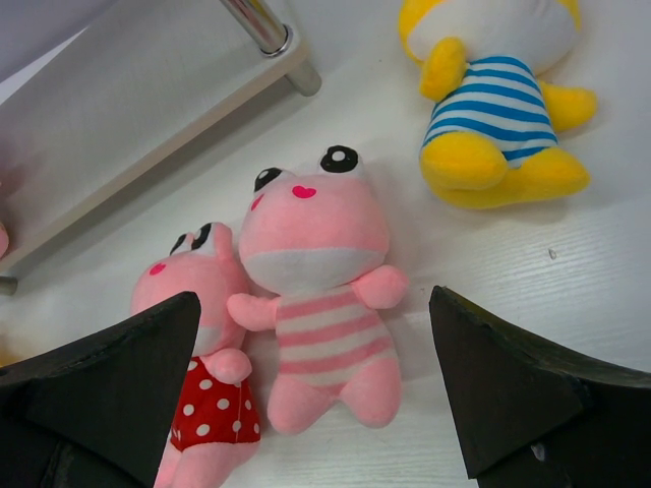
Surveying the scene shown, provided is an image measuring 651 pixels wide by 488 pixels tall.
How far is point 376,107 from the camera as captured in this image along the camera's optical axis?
13.71 inches

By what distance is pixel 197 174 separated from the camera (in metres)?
0.416

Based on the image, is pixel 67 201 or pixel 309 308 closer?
pixel 309 308

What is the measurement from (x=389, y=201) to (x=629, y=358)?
191 mm

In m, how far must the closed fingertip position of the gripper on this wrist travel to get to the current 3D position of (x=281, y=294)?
0.137

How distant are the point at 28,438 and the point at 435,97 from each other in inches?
10.15

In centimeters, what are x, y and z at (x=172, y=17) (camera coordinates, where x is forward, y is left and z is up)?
(38.0, 14.8, 21.9)

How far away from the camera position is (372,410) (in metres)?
0.238

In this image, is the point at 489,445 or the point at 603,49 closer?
the point at 489,445

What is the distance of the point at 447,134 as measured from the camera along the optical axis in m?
0.235

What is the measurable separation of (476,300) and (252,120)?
0.887ft

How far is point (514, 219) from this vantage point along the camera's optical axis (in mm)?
287

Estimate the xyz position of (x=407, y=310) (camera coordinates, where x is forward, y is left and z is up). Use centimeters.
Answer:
(30.4, -6.0, -4.8)

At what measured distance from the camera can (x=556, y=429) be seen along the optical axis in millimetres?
67

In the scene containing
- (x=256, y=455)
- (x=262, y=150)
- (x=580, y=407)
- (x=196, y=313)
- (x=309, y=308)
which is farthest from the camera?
(x=262, y=150)

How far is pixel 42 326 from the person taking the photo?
0.470 m

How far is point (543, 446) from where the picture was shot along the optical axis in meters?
0.072

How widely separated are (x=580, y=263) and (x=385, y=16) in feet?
0.879

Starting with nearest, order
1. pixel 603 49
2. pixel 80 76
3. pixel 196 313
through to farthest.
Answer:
pixel 196 313 → pixel 603 49 → pixel 80 76

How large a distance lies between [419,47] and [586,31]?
0.447 feet

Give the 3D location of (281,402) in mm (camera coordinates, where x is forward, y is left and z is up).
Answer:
(257, 30, -100)

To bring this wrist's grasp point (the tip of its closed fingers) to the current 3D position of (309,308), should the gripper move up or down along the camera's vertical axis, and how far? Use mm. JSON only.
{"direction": "down", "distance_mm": 21}

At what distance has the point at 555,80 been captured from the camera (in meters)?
0.293

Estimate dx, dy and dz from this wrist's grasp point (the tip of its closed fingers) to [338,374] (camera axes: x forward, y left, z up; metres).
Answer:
(0.102, -0.012, -0.061)

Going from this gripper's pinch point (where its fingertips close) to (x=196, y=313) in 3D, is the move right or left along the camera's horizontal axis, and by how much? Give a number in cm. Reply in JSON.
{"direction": "left", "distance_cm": 4.3}

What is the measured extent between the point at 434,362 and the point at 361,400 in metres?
0.074

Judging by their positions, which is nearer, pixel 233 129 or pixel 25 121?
pixel 233 129
